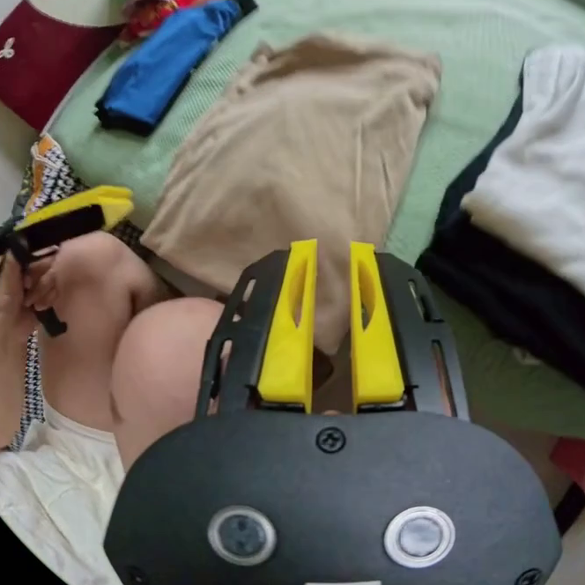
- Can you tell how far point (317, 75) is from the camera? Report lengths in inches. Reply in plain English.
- Around 9.6 inches.
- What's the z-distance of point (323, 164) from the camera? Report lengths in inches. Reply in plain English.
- About 8.8 inches from the camera.
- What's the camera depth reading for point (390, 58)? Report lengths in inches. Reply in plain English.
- Its depth is about 8.3 inches.
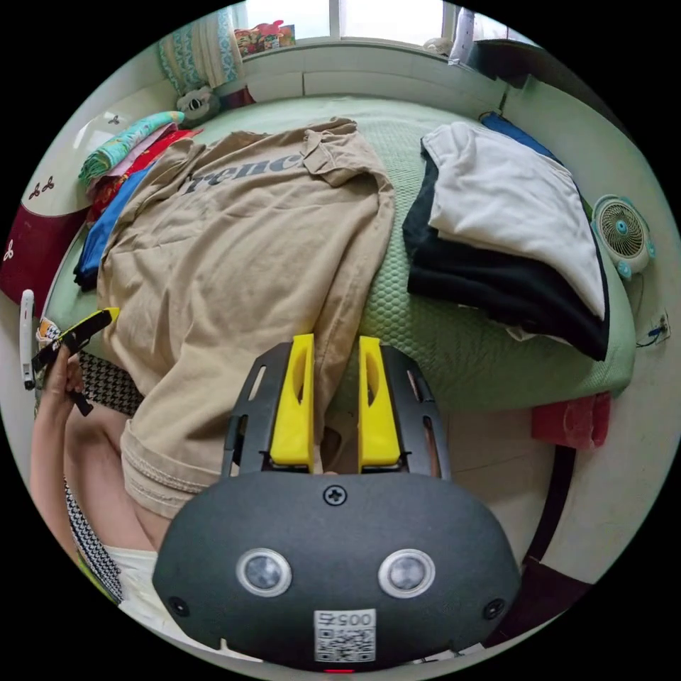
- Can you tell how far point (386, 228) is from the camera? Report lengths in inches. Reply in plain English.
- Around 7.2 inches.
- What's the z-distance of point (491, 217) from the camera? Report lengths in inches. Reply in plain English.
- About 4.7 inches from the camera.
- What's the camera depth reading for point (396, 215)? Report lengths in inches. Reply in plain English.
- Its depth is about 7.7 inches.
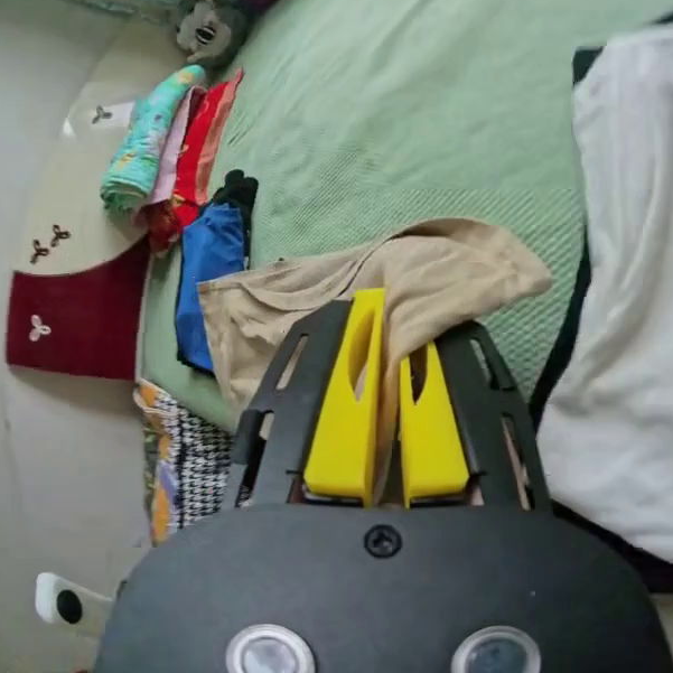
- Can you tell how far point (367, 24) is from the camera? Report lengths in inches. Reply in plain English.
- Around 15.7 inches.
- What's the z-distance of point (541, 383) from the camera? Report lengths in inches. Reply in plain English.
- About 7.8 inches from the camera.
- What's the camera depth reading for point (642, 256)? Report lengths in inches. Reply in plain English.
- Its depth is about 3.9 inches.
